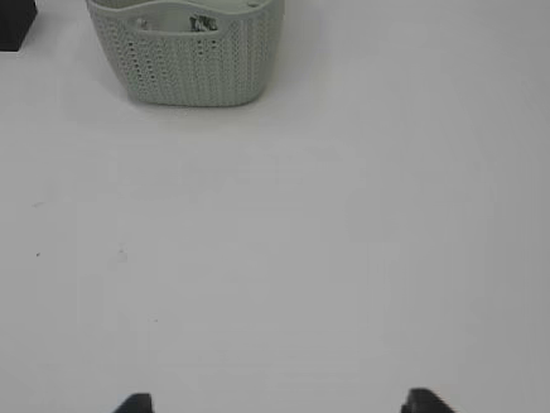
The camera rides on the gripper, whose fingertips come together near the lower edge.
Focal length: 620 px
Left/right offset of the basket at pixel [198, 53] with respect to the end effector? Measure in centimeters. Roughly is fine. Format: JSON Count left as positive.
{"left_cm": 5}
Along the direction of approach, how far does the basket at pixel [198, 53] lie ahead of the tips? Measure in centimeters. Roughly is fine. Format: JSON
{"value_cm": 41}
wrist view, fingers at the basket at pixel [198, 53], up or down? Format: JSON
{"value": "up"}
